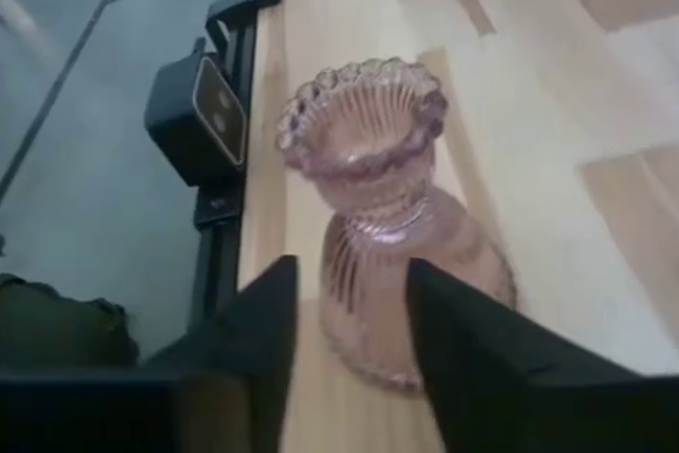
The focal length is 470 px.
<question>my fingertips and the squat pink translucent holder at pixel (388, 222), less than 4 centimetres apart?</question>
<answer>yes</answer>
